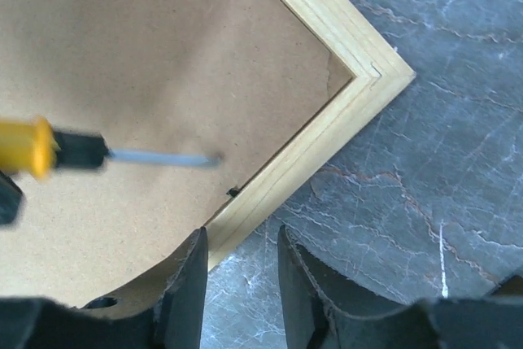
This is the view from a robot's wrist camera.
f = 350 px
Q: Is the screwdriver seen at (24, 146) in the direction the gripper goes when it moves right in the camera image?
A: no
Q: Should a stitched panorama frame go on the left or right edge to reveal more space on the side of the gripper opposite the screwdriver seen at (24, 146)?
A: right
